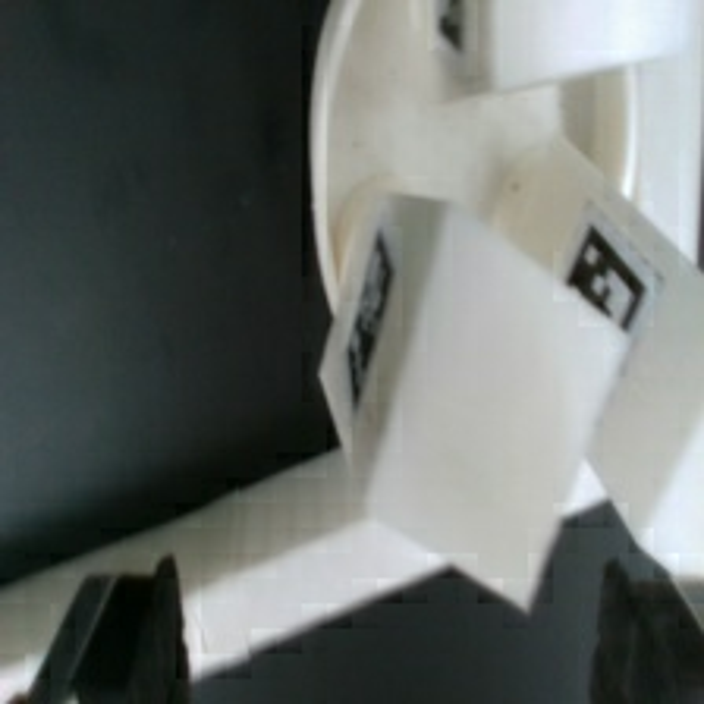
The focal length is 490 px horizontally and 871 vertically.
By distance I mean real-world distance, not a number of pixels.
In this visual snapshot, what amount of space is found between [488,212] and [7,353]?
179 millimetres

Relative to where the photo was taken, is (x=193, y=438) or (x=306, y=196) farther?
(x=193, y=438)

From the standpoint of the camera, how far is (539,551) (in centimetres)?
9.8

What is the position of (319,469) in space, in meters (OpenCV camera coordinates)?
(-0.016, 0.029, 0.206)

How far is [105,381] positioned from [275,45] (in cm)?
9.8

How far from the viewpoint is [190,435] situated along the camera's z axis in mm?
200

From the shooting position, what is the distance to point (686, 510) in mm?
110

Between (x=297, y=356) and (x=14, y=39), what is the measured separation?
0.11 m

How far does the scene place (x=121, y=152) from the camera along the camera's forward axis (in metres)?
0.17

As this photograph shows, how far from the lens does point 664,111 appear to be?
152 millimetres

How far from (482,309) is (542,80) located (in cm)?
2.4

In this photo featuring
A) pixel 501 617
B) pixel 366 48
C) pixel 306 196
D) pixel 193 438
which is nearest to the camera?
pixel 366 48

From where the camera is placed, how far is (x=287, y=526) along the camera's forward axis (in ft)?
0.63

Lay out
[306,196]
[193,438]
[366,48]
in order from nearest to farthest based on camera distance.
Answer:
[366,48] < [306,196] < [193,438]

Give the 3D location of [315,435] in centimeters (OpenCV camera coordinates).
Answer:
(-1.7, 2.1, 20.6)

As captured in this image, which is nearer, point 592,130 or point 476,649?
point 592,130

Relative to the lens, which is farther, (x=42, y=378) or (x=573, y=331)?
(x=42, y=378)

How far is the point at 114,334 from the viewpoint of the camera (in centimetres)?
18.7

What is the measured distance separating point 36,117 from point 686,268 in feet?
0.63

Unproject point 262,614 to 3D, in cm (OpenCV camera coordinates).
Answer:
(-3.5, 5.7, 18.6)

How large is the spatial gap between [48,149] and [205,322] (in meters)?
0.06

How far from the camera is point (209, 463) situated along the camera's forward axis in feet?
0.67

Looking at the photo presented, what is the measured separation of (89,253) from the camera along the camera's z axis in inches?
7.01
